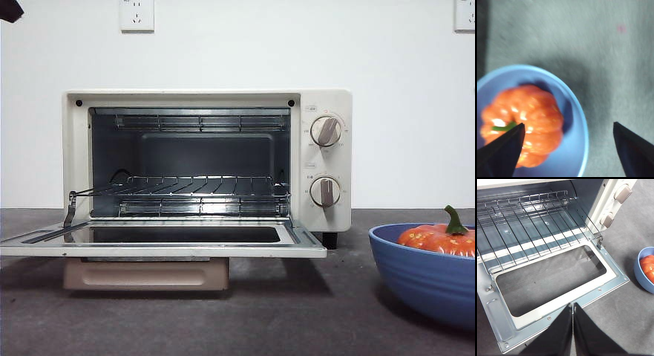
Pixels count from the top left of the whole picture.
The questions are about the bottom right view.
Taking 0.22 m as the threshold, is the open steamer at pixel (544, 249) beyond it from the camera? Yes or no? Yes.
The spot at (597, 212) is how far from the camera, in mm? 394 mm.
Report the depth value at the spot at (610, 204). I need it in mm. 383 mm.
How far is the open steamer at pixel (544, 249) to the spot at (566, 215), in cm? 15.6 cm.
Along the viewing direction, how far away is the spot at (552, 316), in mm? 296 mm.
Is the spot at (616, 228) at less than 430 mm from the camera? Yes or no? No.
